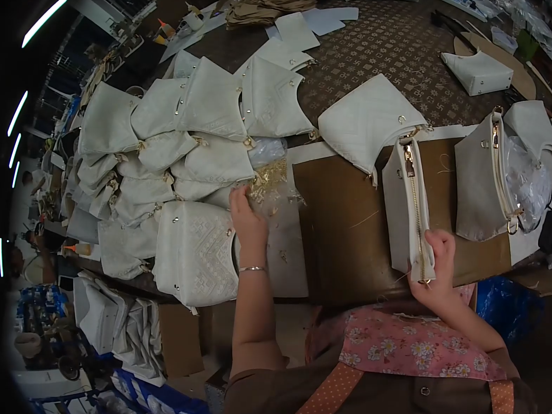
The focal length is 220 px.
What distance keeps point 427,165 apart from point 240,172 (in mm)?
407

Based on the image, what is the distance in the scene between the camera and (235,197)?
0.442m

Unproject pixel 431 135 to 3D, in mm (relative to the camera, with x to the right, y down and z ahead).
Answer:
(347, -167, 377)

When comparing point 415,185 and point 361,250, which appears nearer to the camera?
point 415,185

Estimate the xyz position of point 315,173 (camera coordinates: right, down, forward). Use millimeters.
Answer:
(85, -72, 459)

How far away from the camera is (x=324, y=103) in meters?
0.499

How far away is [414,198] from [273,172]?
31.3cm

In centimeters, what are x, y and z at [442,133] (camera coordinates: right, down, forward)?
(37.2, -17.3, 36.4)

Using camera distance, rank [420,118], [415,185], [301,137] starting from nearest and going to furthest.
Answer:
[415,185] < [420,118] < [301,137]

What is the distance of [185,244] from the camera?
1.249 feet

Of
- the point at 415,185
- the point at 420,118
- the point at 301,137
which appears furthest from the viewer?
the point at 301,137

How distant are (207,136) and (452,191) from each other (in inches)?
20.91

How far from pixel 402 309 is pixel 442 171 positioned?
29.7cm

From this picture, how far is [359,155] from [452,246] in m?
0.247

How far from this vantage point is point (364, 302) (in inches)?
14.66

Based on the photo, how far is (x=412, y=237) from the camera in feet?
0.821

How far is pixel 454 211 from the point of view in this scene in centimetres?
32.4

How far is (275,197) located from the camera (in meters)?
0.484

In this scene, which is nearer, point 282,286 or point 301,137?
point 282,286

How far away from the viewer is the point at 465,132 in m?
0.330

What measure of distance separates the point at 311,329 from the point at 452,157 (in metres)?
0.499

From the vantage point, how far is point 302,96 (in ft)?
1.752
